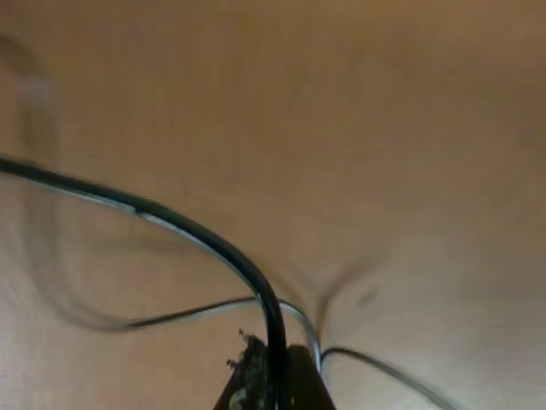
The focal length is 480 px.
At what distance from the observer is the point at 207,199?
0.759ft

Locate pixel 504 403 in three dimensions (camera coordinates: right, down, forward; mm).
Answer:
(127, 109, 256)

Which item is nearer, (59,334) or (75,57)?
(75,57)

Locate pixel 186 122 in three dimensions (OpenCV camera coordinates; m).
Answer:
(-0.040, -0.039, 0.223)

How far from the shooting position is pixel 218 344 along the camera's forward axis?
248 millimetres

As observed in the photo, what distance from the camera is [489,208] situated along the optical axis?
232 mm

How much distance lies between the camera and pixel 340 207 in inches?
9.14

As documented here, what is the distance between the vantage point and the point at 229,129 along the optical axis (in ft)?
0.735

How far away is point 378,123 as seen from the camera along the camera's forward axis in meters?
0.223

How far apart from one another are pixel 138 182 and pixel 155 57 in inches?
2.30

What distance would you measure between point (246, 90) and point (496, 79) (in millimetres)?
117

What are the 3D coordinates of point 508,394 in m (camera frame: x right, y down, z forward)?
(0.129, 0.104, 0.255)

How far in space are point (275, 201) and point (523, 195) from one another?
122 mm

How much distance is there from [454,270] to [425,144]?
0.067 metres

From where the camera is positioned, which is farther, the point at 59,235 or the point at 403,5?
the point at 59,235

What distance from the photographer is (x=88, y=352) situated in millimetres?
249

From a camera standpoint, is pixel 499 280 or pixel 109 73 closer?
pixel 109 73

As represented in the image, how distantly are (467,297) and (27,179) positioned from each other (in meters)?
0.226

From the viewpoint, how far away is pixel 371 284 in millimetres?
241

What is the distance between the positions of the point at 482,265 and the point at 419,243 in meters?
0.035

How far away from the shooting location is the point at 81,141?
22.5 cm
